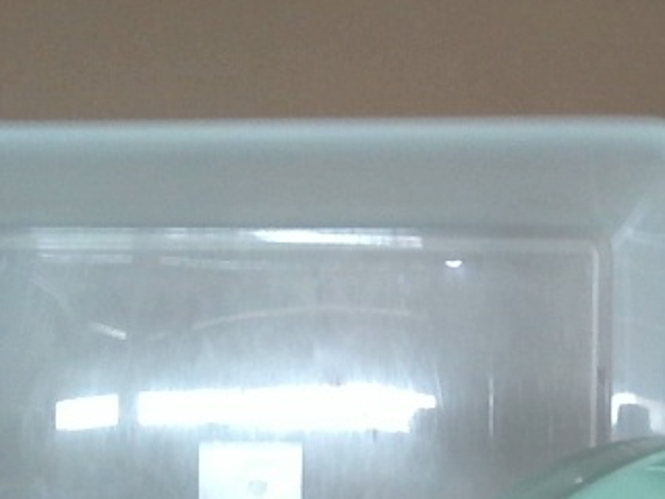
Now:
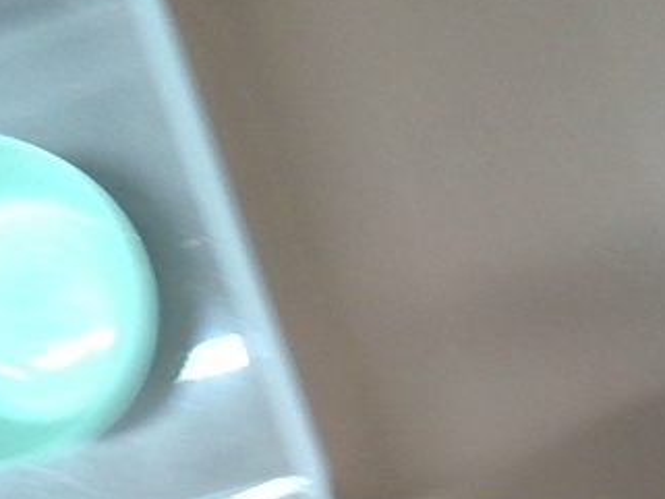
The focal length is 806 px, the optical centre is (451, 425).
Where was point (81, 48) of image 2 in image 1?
[525, 267]
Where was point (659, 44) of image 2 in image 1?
out of view
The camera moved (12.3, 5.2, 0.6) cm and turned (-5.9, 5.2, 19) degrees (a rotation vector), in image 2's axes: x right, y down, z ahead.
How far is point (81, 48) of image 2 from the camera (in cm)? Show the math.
In image 1: (525, 267)
Lens distortion: small
Corrected for the turn = (525, 267) rotated by (5.9, -5.2, -19) degrees = (383, 177)
Disparity in x = 383 - 81 = 302 px
Pixels from centre = 383 - 451 = -68 px
Depth = (focal length * move right - pixels from centre * move ahead) / disparity = (806 * 12.3 - (-68) * 0.6) / 302 = (9913.8 - (-40.8)) / 302 = 9954.6 / 302 = 33.0 cm
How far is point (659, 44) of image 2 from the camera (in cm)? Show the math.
In image 1: out of view, so can't triangulate
Depth ≈ 34.2 cm
